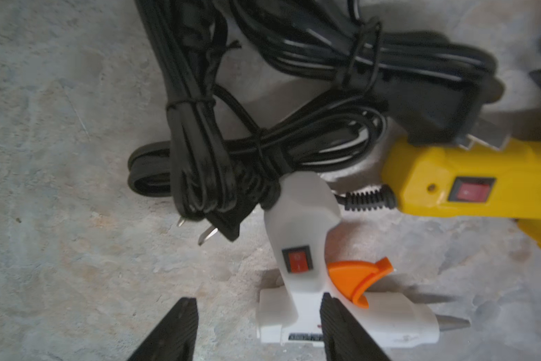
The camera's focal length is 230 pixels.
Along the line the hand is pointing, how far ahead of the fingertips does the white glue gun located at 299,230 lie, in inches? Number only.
0.2
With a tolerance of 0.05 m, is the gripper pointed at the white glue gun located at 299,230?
yes
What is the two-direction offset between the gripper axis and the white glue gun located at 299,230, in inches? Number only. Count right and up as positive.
[0.6, 1.3]
